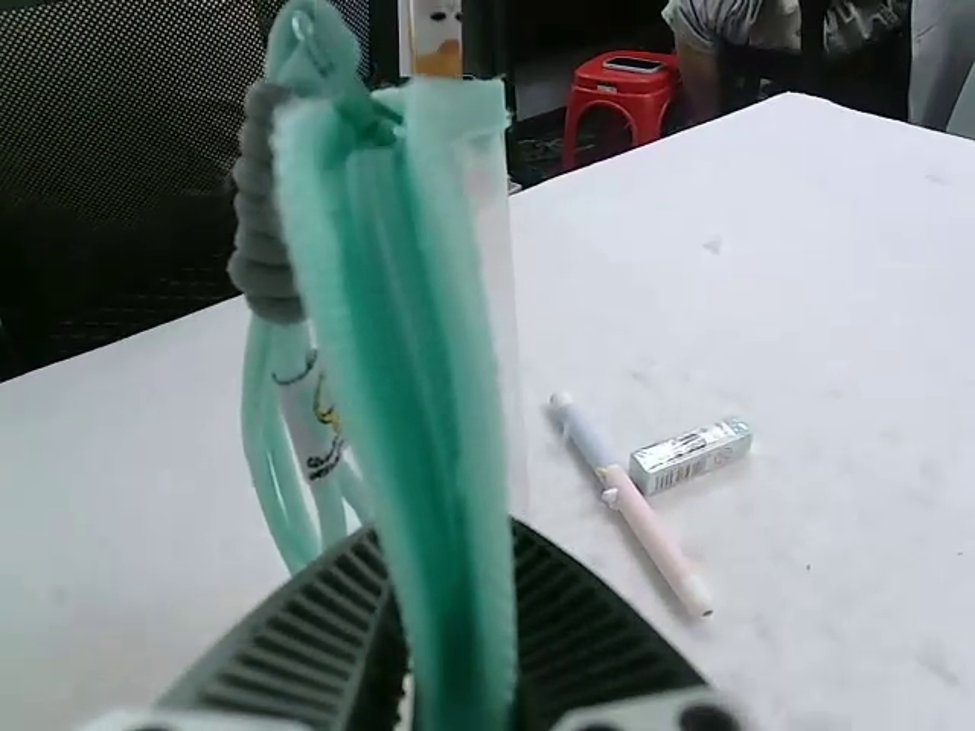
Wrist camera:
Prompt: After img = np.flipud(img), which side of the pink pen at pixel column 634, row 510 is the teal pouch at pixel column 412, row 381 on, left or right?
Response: Left

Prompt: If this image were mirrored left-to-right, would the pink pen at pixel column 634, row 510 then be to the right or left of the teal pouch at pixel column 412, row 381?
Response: Left

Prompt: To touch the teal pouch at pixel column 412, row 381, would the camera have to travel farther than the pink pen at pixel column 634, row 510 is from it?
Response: No

